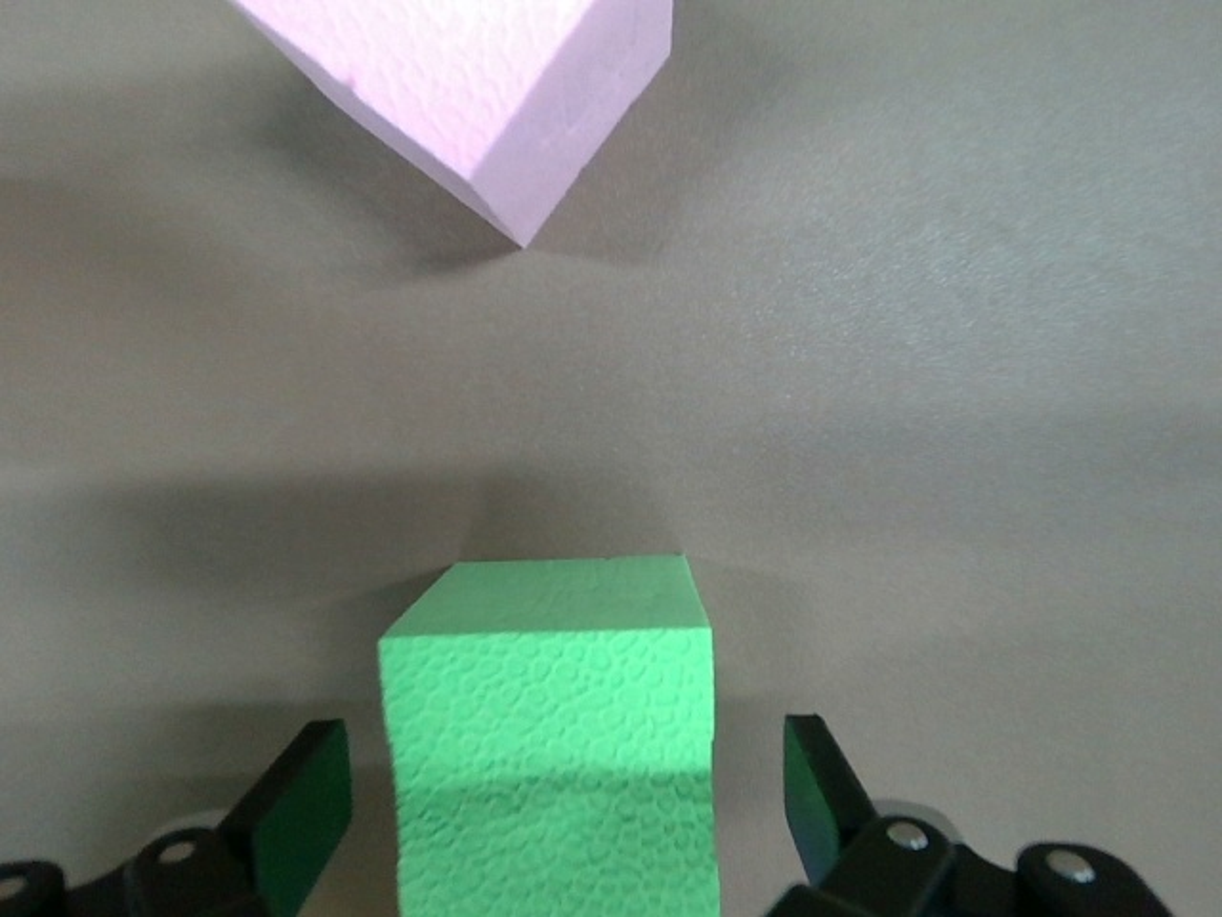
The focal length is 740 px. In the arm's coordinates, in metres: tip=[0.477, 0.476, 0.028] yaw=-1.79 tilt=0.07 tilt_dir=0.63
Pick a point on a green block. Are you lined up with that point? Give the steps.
Green block: at (550, 736)
Spot straight below the gripper: (566, 730)
Error right in the picture ~ 0.001 m
Error up in the picture ~ 0.013 m
Picture right, in the arm's axes = (cos(yaw), sin(yaw)) = (cos(-1.79), sin(-1.79)) = (-0.217, -0.976)
Picture up, in the arm's axes = (-sin(yaw), cos(yaw)) = (0.976, -0.217)
Move = error right * picture right + error up * picture up = 0.001 * (-0.217, -0.976) + 0.013 * (0.976, -0.217) = (0.012, -0.004) m
Target = tip + move = (0.477, 0.476) + (0.012, -0.004) = (0.489, 0.472) m
Distance to move = sqrt(0.012**2 + (-0.004)**2) = 0.013 m
Lined up (within 0.02 m)? 0.013 < 0.02, so yes
